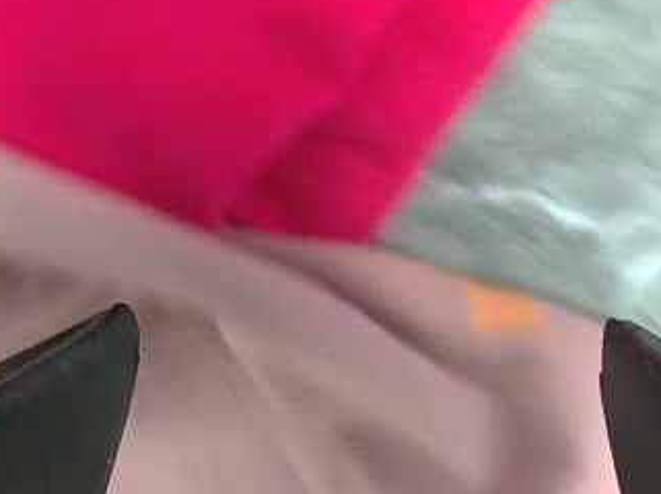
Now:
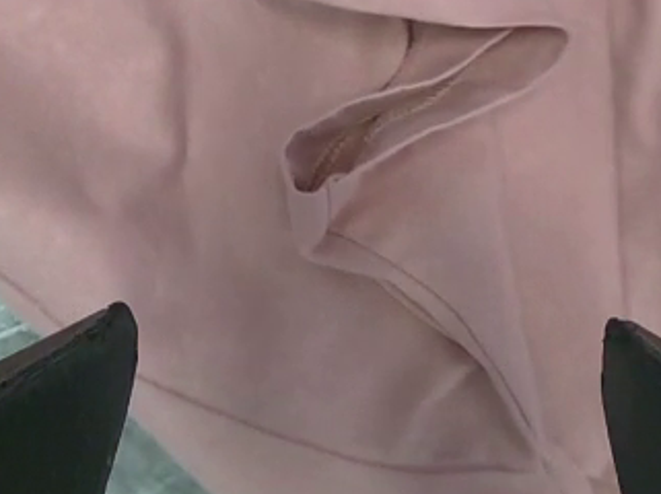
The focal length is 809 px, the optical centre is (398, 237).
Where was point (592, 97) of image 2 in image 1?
[268, 478]
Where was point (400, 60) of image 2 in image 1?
out of view
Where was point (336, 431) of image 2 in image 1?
out of view
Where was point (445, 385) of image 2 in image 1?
out of view
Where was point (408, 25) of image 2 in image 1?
out of view
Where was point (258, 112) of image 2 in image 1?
out of view
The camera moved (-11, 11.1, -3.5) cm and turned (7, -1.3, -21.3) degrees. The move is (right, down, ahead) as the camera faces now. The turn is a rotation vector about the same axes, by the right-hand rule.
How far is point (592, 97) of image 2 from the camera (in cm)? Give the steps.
In image 1: (268, 478)
Lens distortion: small
With the camera's turn undone = (268, 478) rotated by (-7, 1.3, 21.3) degrees = (181, 522)
Parallax in y = 522 − 97 = 425 px
Pixels from centre = 522 − 237 = 285 px
Depth = (focal length × move down − pixels from centre × move ahead) ÷ parallax = (809 × 11.1 − 285 × (-3.5)) ÷ 425 = (8979.9 − (-997.5)) ÷ 425 = 9977.4 ÷ 425 = 23.5 cm
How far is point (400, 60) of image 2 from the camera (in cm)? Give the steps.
In image 1: out of view, so can't triangulate
Estimated depth ≈ 22.0 cm
